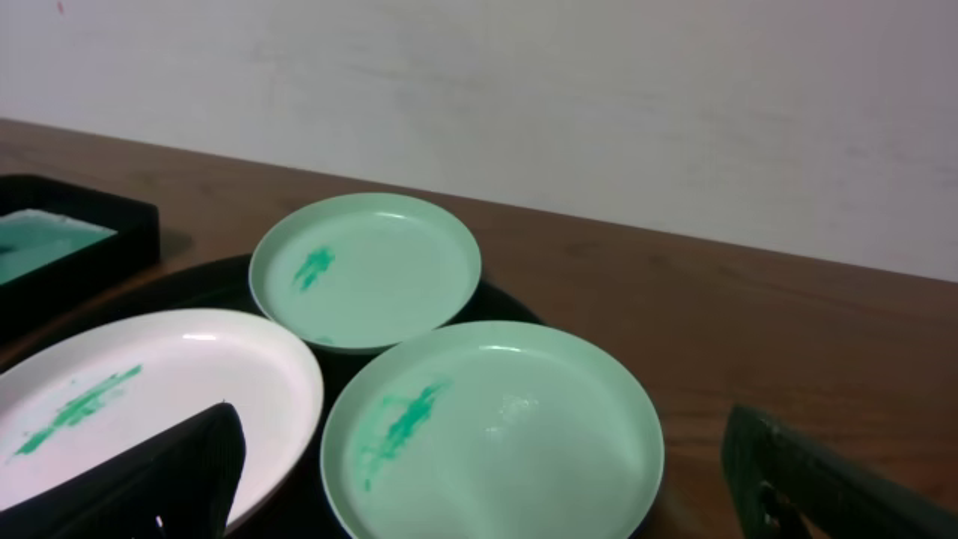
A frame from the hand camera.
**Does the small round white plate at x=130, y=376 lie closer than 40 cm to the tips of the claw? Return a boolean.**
true

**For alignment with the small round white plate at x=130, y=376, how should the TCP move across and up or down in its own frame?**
21.8 cm left; 11.7 cm down

